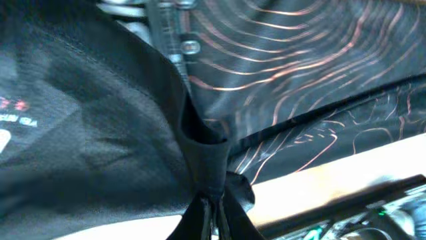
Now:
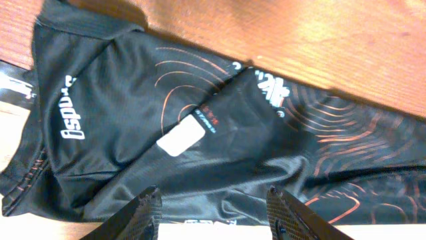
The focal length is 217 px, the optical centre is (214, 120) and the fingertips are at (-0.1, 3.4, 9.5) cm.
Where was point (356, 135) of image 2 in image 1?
[331, 54]
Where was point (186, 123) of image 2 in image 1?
out of view
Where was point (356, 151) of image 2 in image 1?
[331, 77]
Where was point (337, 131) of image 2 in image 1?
[298, 53]
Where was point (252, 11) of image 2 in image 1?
out of view
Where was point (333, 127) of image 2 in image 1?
[290, 49]
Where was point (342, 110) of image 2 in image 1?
[305, 14]
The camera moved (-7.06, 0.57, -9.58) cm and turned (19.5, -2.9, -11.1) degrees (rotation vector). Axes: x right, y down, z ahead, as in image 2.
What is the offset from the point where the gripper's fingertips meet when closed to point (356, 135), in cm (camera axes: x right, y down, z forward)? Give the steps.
In image 1: (331, 54)
Lens distortion: small
Without the rotation = (331, 54) rotated by (-19.5, 2.9, 11.1) degrees = (346, 153)
Shift in y = 153 − 135 = 18 px
Pixels from centre = 153 − 120 = 33 px
Depth = (focal length × move down − pixels from centre × move ahead) ÷ shift = (217 × 0.57 − 33 × (-9.58)) ÷ 18 = (123.69 − (-316.14)) ÷ 18 = 439.83 ÷ 18 = 24.4 cm
Right of the camera ≈ 16.2 cm
Down from the camera ≈ 1.7 cm
Offset = (right, down, depth) − fingertips = (16.2, 1.7, 24.4) − (-0.1, 3.4, 9.5) = (16.3, -1.7, 14.9) cm
Is that point where the fingertips would close? no
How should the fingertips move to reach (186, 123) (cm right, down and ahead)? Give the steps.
In image 1: out of view, so can't triangulate
Depth ≈ 16.0 cm
Right of the camera = (x − centre x) × depth ÷ focal length = (186 − 214) × 16.0 ÷ 217 = -2.1 cm
Down from the camera = (y − centre y) × depth ÷ focal length = (123 − 120) × 16.0 ÷ 217 = 0.2 cm
Offset = (right, down, depth) − fingertips = (-2.1, 0.2, 16.0) − (-0.1, 3.4, 9.5) = (-2.0, -3.2, 6.5) cm
Is that point where the fingertips would close? no
